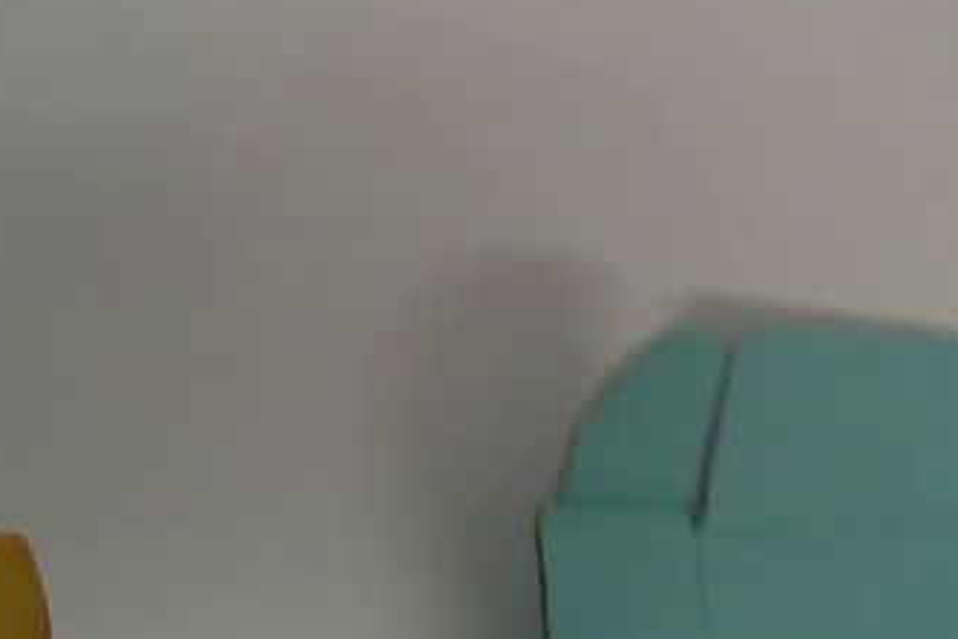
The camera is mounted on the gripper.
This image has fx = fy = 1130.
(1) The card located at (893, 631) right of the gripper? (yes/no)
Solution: Yes.
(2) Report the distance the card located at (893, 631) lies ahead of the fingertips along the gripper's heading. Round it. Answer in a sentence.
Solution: Looking down the gripper's axis, the fingertips are behind the card located at (893, 631) by 9 centimeters.
